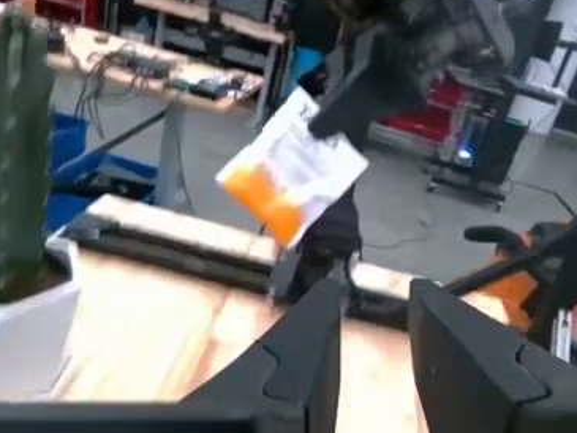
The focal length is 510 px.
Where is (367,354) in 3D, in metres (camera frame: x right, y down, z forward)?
(0.111, 0.194, 0.711)

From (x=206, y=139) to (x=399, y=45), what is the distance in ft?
12.04

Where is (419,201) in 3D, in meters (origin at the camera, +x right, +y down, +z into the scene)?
(1.000, -0.114, 3.830)

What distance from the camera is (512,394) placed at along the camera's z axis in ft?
0.19

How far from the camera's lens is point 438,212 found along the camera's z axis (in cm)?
371.2

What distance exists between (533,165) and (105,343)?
4.70 m

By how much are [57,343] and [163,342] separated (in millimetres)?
167

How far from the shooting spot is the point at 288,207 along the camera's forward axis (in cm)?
31.5

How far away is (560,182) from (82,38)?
4.02m

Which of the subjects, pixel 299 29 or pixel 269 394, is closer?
pixel 269 394

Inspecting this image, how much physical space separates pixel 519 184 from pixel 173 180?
11.147 feet

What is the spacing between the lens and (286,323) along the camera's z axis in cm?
8.3

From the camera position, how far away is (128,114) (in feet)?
12.49

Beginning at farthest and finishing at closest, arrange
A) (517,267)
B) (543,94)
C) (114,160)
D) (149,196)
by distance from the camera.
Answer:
(543,94) → (114,160) → (149,196) → (517,267)

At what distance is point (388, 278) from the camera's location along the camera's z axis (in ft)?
2.97

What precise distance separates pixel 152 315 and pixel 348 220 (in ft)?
0.97

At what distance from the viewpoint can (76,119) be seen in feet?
10.00

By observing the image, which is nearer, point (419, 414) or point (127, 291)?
point (419, 414)

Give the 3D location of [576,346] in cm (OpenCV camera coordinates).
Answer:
(47.1, 21.4, 79.9)

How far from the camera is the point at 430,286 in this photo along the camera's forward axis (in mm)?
98

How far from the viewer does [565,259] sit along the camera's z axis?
69.5cm

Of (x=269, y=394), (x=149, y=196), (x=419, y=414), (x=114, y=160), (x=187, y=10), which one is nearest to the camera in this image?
(x=269, y=394)
